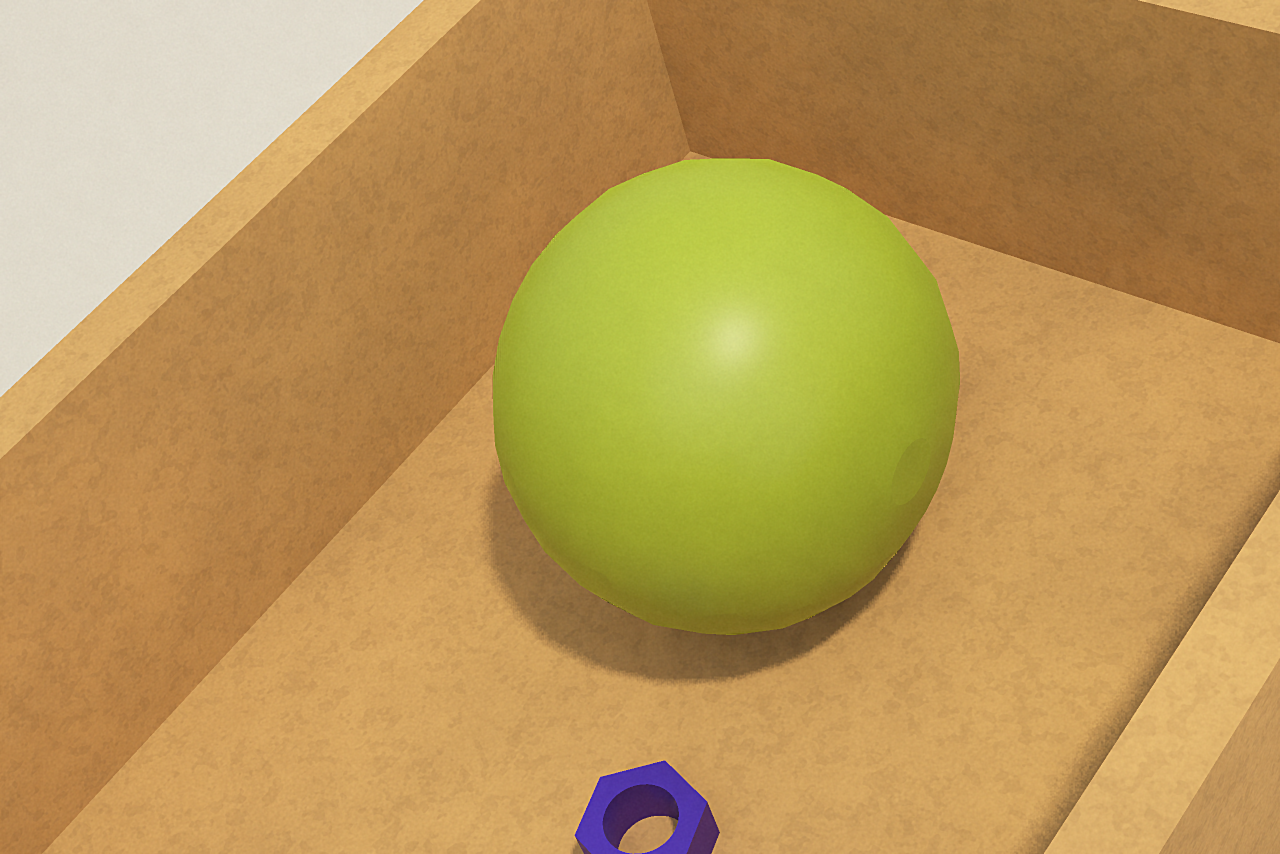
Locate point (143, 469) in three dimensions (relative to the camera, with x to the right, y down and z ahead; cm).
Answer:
(-8.6, 0.7, 34.3)

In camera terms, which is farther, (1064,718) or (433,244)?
(433,244)

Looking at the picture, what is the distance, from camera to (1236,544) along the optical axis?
338 millimetres

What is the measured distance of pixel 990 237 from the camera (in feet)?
1.295

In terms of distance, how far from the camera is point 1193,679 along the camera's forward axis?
241mm

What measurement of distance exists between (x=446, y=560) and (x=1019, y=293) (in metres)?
0.123

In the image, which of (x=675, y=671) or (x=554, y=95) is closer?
(x=675, y=671)

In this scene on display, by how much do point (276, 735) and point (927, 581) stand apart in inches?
4.75

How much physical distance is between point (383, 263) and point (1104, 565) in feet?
0.469

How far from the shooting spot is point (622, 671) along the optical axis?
1.152ft

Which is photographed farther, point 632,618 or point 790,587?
point 632,618

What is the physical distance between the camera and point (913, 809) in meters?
0.320

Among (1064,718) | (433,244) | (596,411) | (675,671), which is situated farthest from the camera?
(433,244)

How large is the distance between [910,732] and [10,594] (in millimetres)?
151

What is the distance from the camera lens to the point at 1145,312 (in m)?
0.377

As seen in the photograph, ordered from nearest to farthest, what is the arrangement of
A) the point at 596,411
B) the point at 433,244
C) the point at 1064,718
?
the point at 596,411
the point at 1064,718
the point at 433,244

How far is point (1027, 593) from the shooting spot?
0.342m

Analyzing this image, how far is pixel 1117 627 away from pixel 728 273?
0.094 m

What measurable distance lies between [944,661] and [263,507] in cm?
12.9

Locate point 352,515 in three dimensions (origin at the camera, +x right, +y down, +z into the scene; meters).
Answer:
(-0.057, 0.017, 0.391)

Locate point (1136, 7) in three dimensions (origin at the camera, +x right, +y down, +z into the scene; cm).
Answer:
(8.2, -6.9, 32.7)

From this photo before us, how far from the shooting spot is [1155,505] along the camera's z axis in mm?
347

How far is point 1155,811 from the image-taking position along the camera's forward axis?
9.07 inches
